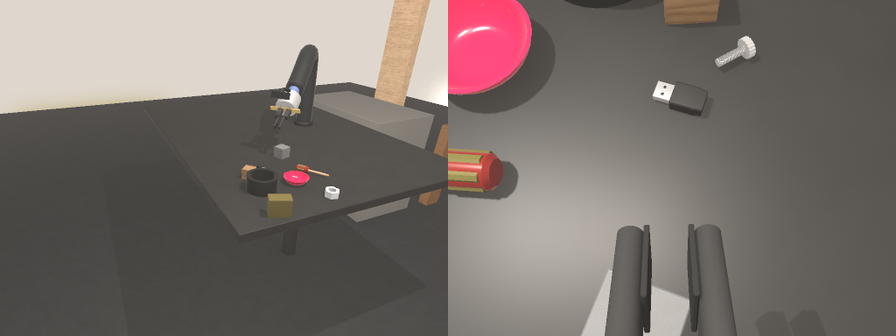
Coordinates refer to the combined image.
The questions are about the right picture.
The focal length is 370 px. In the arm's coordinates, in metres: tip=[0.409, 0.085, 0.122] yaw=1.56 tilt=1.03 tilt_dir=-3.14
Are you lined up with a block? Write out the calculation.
Block: at (662, 311)
Where the gripper would land if lowered vertically: (673, 271)
Offset right in the picture ≈ -0.005 m
Offset up in the picture ≈ -0.019 m
Picture right, in the arm's axes = (cos(yaw), sin(yaw)) = (cos(1.56), sin(1.56)) = (0.011, 1.000)
Picture up, in the arm's axes = (-sin(yaw), cos(yaw)) = (-1.000, 0.011)
Move = offset right × picture right + offset up × picture up = -0.005 × (0.011, 1.000) + (-0.019) × (-1.000, 0.011) = (0.019, -0.005) m
New position = tip + move = (0.409, 0.085) + (0.019, -0.005) = (0.428, 0.080) m
Distance to move = √(0.019² + (-0.005)²) = 0.01965 m
Lined up (within 0.02 m)? 0.01965 < 0.02, so yes
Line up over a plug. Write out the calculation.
Plug: at (681, 97)
Where the gripper would land if lowered vertically: (673, 271)
Offset right in the picture ≈ 0.008 m
Offset up in the picture ≈ 0.107 m
Picture right, in the arm's axes = (cos(yaw), sin(yaw)) = (cos(1.56), sin(1.56)) = (0.011, 1.000)
Picture up, in the arm's axes = (-sin(yaw), cos(yaw)) = (-1.000, 0.011)
Move = offset right × picture right + offset up × picture up = 0.008 × (0.011, 1.000) + 0.107 × (-1.000, 0.011) = (-0.107, 0.009) m
New position = tip + move = (0.409, 0.085) + (-0.107, 0.009) = (0.302, 0.094) m
Distance to move = √((-0.107)² + 0.009²) = 0.107 m
Lined up before moving (within 0.02 m)? 0.107 ≥ 0.02, so no
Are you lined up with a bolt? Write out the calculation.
Bolt: at (742, 50)
Where the gripper would land if lowered vertically: (673, 271)
Offset right in the picture ≈ 0.049 m
Offset up in the picture ≈ 0.143 m
Picture right, in the arm's axes = (cos(yaw), sin(yaw)) = (cos(1.56), sin(1.56)) = (0.011, 1.000)
Picture up, in the arm's axes = (-sin(yaw), cos(yaw)) = (-1.000, 0.011)
Move = offset right × picture right + offset up × picture up = 0.049 × (0.011, 1.000) + 0.143 × (-1.000, 0.011) = (-0.142, 0.051) m
New position = tip + move = (0.409, 0.085) + (-0.142, 0.051) = (0.267, 0.136) m
Distance to move = √((-0.142)² + 0.051²) = 0.151 m
Lined up (within 0.02 m)? 0.151 ≥ 0.02, so no
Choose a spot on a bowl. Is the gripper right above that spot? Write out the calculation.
Bowl: at (485, 43)
Where the gripper would land if lowered vertically: (673, 271)
Offset right in the picture ≈ -0.129 m
Offset up in the picture ≈ 0.156 m
Picture right, in the arm's axes = (cos(yaw), sin(yaw)) = (cos(1.56), sin(1.56)) = (0.011, 1.000)
Picture up, in the arm's axes = (-sin(yaw), cos(yaw)) = (-1.000, 0.011)
Move = offset right × picture right + offset up × picture up = -0.129 × (0.011, 1.000) + 0.156 × (-1.000, 0.011) = (-0.157, -0.127) m
New position = tip + move = (0.409, 0.085) + (-0.157, -0.127) = (0.252, -0.042) m
Distance to move = √((-0.157)² + (-0.127)²) = 0.202 m
Lined up (within 0.02 m)? 0.202 ≥ 0.02, so no
